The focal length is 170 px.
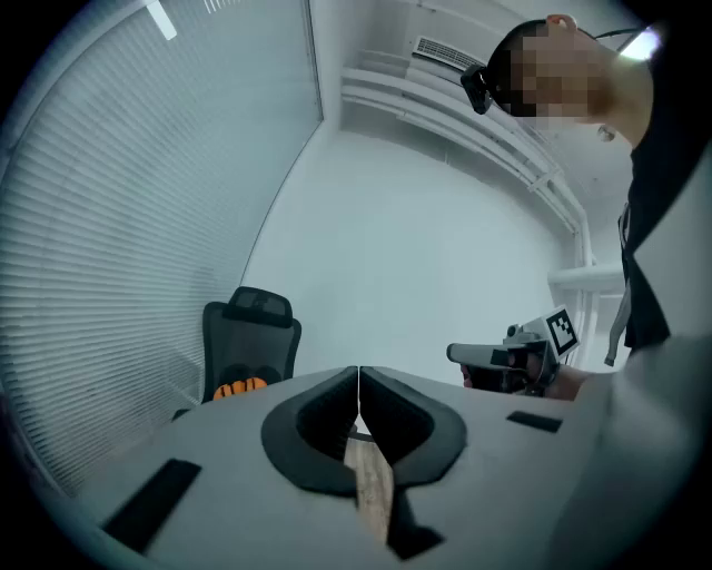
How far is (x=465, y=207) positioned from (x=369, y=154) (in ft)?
3.19

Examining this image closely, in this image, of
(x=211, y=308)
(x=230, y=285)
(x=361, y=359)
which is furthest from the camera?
(x=361, y=359)

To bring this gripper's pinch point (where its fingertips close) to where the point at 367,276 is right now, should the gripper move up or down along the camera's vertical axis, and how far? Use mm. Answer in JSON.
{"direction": "up", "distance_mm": 106}

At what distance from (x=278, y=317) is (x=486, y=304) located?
5.099 feet

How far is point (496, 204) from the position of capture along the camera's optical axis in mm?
1279

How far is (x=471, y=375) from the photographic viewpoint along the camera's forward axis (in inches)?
7.82

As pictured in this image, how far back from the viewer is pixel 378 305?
1.17 meters

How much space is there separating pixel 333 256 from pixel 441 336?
1.01 metres

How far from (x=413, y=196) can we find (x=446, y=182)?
1.320 feet

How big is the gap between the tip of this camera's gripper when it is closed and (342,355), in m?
1.14

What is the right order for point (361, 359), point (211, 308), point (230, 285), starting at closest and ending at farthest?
point (211, 308), point (230, 285), point (361, 359)

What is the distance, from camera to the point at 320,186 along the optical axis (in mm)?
1230

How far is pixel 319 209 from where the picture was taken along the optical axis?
1212mm

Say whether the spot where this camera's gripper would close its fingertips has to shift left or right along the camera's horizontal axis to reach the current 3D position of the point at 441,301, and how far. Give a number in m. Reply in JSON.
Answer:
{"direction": "right", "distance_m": 0.630}

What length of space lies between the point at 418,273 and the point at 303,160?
1.18 m

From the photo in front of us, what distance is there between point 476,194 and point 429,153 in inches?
23.36

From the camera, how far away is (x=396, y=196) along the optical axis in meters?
1.24

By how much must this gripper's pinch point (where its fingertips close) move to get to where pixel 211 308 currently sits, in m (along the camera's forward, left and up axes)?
(0.529, 0.687, -0.064)

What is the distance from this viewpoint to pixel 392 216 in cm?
122.8

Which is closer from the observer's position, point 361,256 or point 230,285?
point 230,285

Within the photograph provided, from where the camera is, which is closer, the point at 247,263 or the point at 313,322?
the point at 247,263

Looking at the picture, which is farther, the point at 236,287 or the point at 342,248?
the point at 342,248

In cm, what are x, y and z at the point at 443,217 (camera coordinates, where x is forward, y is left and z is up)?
(124.3, -71.2, 54.8)

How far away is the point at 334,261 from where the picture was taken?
46.72 inches

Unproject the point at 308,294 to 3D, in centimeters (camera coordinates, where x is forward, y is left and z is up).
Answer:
(116.1, 34.1, -7.4)

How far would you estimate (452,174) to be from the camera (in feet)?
4.21

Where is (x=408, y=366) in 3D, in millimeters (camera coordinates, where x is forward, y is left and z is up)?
(1150, -388, -620)
